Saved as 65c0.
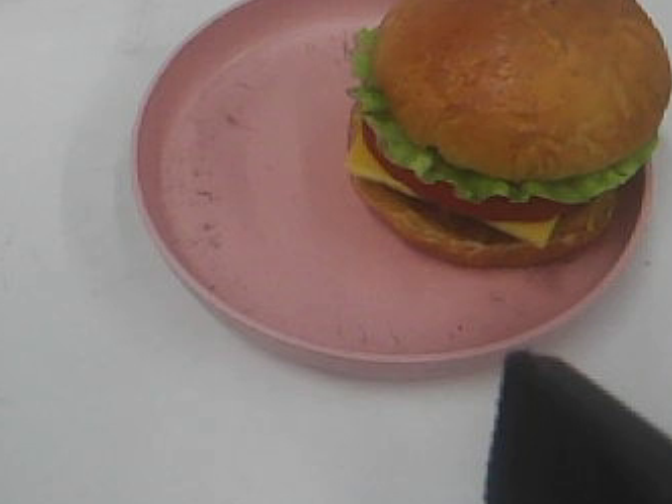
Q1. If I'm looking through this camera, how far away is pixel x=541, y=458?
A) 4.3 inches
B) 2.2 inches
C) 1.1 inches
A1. A) 4.3 inches

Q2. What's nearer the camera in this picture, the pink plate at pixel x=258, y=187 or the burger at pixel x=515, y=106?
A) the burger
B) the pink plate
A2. A) the burger

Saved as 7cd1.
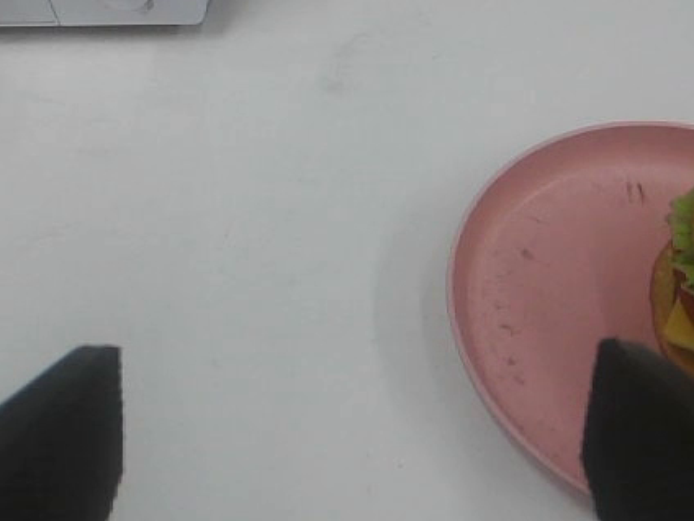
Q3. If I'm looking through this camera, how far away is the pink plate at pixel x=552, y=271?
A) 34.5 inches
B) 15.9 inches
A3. B) 15.9 inches

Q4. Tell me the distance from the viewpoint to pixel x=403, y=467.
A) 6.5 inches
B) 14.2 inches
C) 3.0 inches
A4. B) 14.2 inches

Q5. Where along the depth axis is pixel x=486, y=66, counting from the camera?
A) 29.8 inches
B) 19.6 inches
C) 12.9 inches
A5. B) 19.6 inches

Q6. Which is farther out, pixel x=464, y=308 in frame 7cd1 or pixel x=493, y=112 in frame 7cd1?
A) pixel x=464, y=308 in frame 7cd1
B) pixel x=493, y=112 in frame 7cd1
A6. B) pixel x=493, y=112 in frame 7cd1

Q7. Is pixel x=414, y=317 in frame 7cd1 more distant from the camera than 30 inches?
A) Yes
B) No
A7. B) No

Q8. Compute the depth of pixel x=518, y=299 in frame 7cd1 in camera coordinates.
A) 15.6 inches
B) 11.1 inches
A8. A) 15.6 inches

